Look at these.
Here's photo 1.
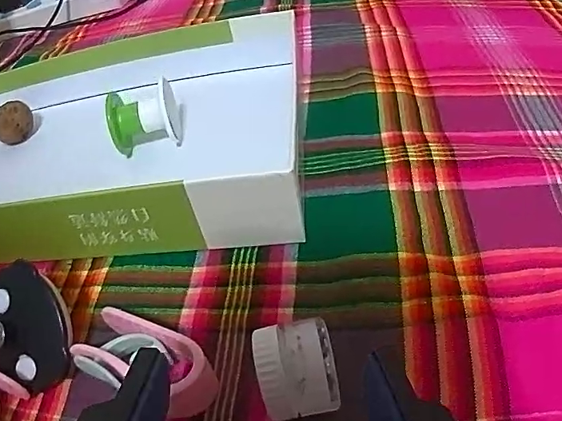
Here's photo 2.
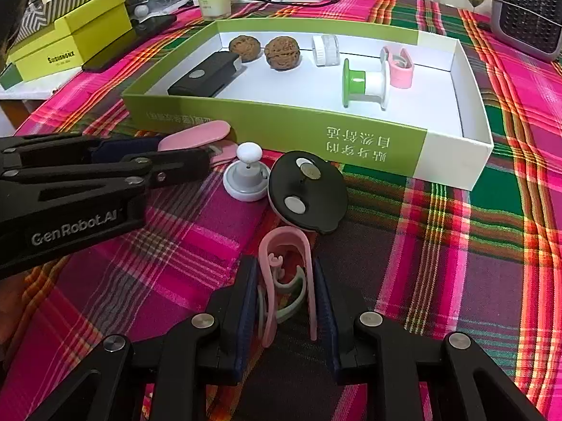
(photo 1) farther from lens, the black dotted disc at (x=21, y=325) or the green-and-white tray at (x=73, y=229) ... The green-and-white tray.
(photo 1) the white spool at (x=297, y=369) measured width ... 2 cm.
